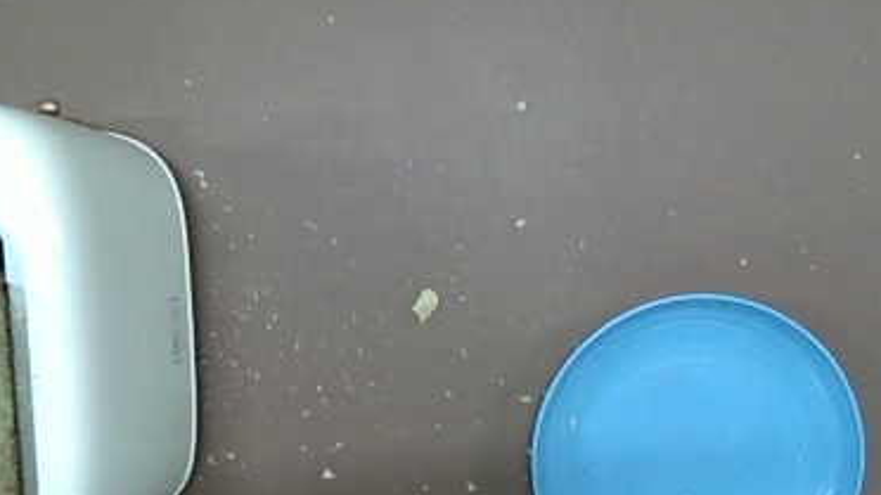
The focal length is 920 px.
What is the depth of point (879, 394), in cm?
56.6
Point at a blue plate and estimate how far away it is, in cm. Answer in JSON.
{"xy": [697, 444], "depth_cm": 56.3}
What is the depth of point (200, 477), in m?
0.575
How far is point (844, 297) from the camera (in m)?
0.559
